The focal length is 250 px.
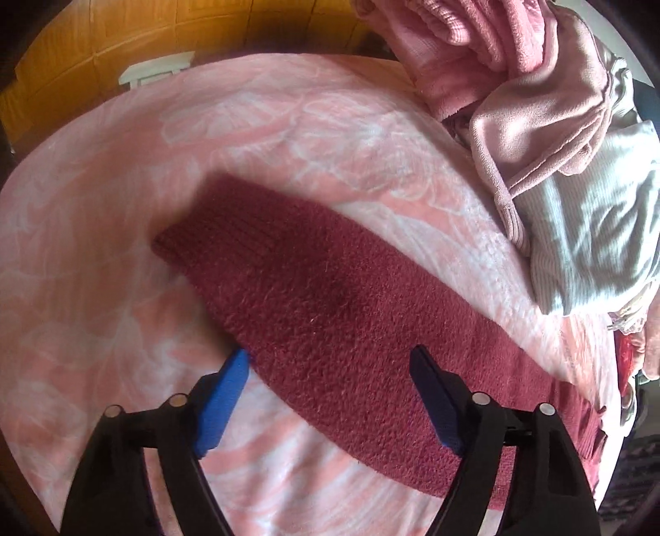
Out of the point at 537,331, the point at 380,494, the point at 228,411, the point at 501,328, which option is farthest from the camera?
the point at 537,331

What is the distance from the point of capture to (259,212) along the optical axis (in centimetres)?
15.5

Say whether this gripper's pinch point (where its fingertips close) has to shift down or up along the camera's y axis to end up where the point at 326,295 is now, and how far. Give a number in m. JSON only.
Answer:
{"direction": "up", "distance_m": 0.027}

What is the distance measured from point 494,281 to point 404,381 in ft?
0.505

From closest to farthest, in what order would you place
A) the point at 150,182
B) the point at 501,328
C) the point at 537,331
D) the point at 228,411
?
the point at 228,411, the point at 150,182, the point at 501,328, the point at 537,331

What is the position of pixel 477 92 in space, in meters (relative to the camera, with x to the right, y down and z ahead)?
(0.176, -0.222, 0.197)

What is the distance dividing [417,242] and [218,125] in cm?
20.0

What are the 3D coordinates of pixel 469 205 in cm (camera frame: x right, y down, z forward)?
(15.6, -8.4, 24.1)

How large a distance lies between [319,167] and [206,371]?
167mm

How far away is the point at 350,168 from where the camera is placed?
0.657 ft

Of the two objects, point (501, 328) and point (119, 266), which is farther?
point (501, 328)

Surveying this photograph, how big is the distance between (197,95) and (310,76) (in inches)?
6.28

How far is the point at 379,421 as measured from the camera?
0.117m

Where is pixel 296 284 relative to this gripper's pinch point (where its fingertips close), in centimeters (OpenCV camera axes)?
(-1.7, -3.3, 0.7)

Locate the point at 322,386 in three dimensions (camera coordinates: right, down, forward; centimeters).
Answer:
(-0.3, 5.2, 11.7)

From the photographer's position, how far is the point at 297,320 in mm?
128

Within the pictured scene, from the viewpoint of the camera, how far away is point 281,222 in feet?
0.510

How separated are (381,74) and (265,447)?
1.744 ft

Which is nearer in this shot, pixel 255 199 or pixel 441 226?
pixel 255 199

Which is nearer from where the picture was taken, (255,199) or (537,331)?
(255,199)

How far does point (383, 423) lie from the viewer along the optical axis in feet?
0.383

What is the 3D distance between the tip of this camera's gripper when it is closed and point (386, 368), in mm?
36

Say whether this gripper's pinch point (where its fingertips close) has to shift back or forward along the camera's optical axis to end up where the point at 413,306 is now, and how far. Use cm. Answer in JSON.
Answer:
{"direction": "forward", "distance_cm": 2.3}

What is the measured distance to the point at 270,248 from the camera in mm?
146

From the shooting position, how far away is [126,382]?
0.098 metres

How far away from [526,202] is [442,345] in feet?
0.756

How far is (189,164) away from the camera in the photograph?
157 millimetres
